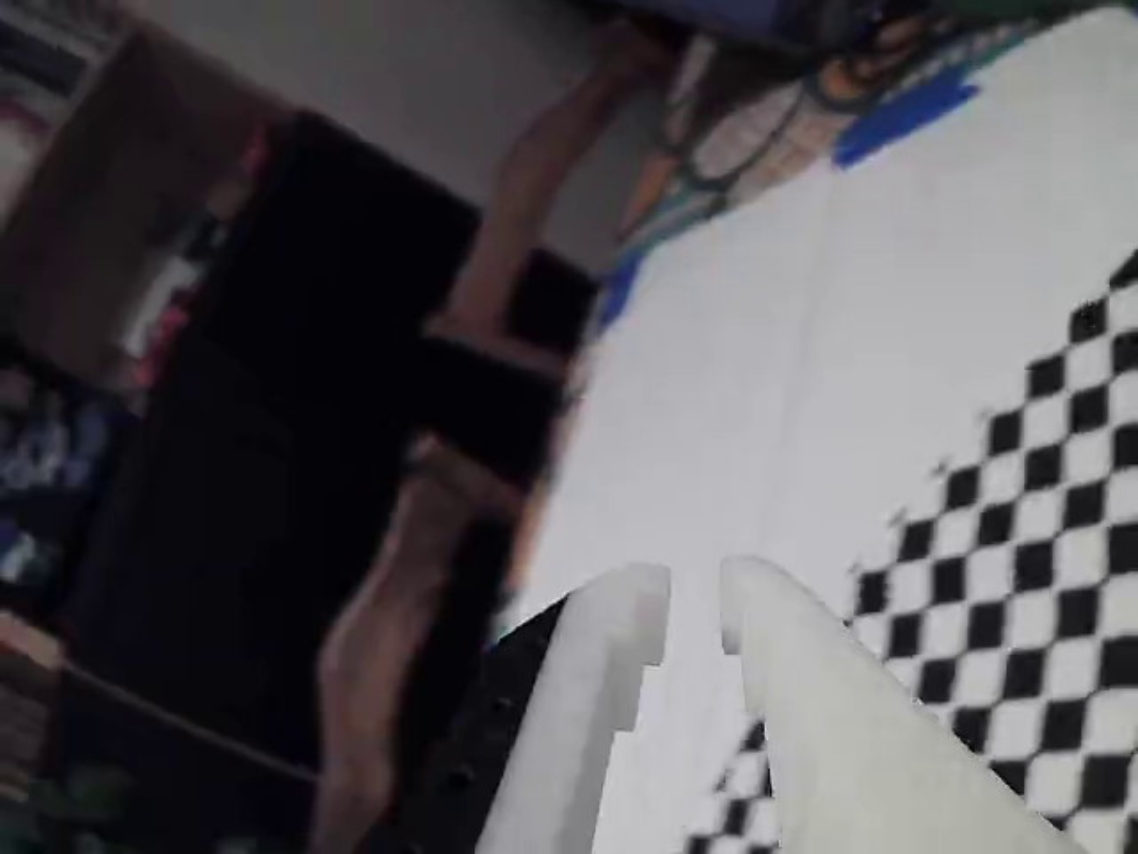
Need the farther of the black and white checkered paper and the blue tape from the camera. The farther one is the blue tape.
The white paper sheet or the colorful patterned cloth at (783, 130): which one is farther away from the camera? the colorful patterned cloth
